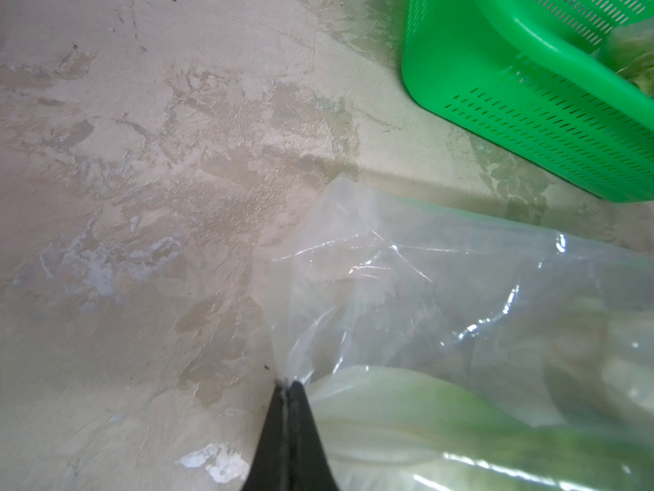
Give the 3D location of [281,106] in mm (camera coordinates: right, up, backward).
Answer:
(-34, 95, -195)

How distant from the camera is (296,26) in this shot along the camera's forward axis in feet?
0.709

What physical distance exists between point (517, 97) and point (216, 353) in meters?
0.265

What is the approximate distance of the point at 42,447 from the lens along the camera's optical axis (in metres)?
0.108

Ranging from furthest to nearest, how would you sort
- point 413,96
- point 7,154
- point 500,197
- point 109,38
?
point 500,197 > point 413,96 > point 109,38 > point 7,154

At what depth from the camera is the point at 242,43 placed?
192 millimetres

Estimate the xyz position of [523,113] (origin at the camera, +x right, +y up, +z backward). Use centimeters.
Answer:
(15.1, 9.6, -23.4)

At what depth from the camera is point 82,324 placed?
0.402 feet

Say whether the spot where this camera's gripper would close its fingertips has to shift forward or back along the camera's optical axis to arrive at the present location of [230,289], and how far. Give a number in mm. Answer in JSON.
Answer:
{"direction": "forward", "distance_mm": 61}

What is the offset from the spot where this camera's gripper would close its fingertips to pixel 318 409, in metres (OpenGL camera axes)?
(0.007, -0.035, -0.057)

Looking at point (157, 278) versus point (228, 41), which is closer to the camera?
point (157, 278)

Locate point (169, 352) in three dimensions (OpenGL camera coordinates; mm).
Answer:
(-84, -53, -137)

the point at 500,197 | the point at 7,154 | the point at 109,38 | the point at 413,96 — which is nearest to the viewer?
the point at 7,154

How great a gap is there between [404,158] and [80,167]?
224 mm

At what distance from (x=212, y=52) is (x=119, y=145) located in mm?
90

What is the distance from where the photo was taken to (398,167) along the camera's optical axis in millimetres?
230

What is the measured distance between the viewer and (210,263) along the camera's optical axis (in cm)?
15.4

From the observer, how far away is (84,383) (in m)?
0.119

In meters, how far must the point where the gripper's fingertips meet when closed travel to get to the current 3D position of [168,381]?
0.082

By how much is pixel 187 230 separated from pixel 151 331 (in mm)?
55

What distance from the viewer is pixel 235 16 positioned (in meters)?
0.194

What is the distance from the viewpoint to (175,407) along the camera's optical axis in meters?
0.134

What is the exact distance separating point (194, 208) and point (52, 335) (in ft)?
0.294

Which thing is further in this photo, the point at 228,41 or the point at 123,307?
the point at 228,41

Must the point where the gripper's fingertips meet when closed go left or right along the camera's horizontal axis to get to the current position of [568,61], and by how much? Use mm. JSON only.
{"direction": "right", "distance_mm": 143}

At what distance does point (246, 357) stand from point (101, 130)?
5.85 inches
